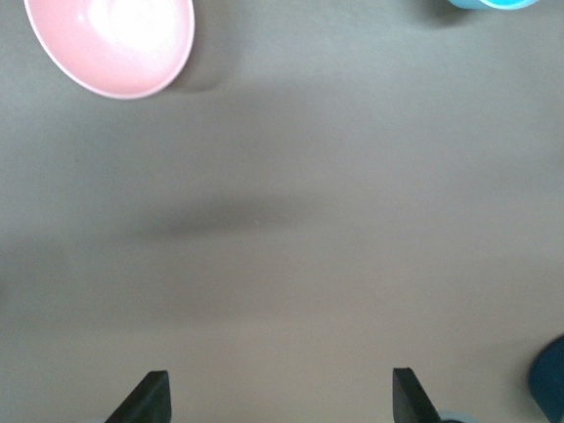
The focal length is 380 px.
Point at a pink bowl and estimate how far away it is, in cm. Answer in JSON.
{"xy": [124, 49], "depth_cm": 35.1}
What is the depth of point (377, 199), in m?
0.428
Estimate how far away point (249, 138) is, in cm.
40.0
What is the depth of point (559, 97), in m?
0.383
